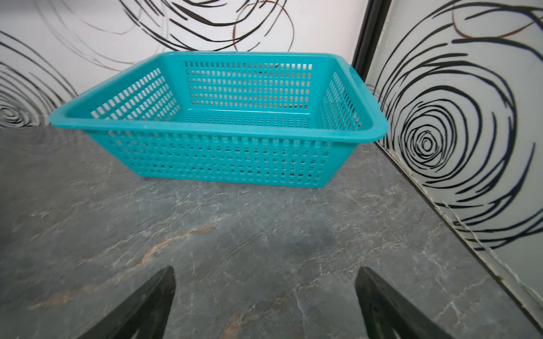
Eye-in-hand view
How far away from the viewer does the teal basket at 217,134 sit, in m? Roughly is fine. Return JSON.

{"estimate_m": 0.18}

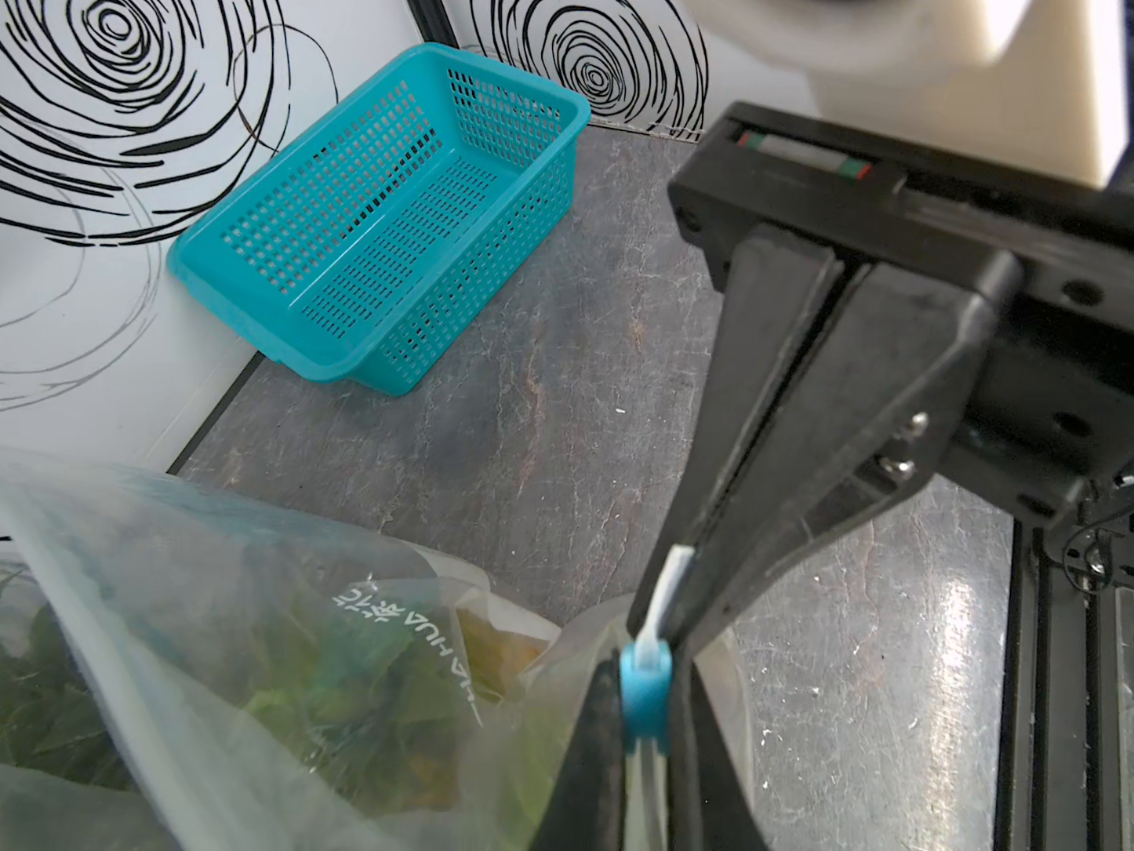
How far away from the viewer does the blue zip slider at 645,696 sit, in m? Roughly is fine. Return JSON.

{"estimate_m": 0.09}

